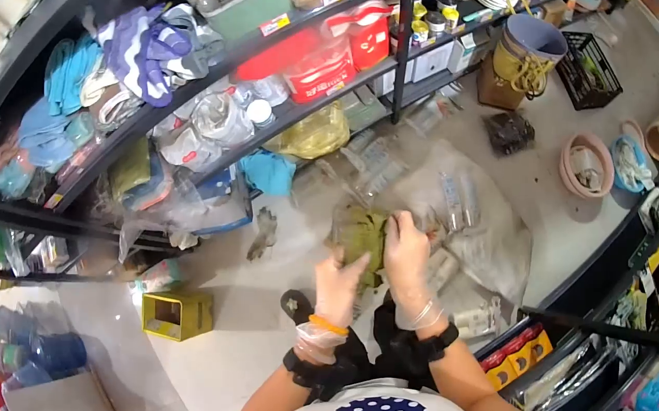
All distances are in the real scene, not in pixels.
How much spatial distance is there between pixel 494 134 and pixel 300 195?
0.973m

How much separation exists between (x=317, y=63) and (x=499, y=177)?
988 millimetres

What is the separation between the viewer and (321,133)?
48.86 inches

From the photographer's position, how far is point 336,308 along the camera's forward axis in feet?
1.292

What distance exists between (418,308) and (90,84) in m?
0.778

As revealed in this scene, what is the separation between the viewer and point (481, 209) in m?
1.234

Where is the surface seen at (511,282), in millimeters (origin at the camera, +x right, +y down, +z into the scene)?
(796, 333, 1194)

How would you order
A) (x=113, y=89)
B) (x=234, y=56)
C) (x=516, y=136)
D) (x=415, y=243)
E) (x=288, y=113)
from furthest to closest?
(x=516, y=136)
(x=288, y=113)
(x=234, y=56)
(x=113, y=89)
(x=415, y=243)

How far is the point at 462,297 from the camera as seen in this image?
1320mm

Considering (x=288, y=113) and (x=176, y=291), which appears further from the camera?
(x=176, y=291)

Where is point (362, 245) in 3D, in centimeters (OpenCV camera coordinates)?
(4.5, 5.5, 43.0)

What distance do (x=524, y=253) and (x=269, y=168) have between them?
1.194m

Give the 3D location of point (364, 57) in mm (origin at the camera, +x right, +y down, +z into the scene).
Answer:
(114, -482, 952)

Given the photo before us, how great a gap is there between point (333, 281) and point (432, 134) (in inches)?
45.35

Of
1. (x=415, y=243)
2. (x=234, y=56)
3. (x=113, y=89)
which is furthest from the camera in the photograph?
(x=234, y=56)

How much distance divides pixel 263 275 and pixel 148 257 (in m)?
0.592

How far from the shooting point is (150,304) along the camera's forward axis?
47.32 inches

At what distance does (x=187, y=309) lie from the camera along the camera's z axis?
1222 mm

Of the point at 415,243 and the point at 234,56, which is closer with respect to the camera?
the point at 415,243

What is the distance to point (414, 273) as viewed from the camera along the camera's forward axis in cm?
40.9

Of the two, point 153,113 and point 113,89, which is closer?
point 113,89

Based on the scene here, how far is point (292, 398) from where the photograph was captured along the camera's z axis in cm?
36.7

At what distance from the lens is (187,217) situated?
1.017 metres
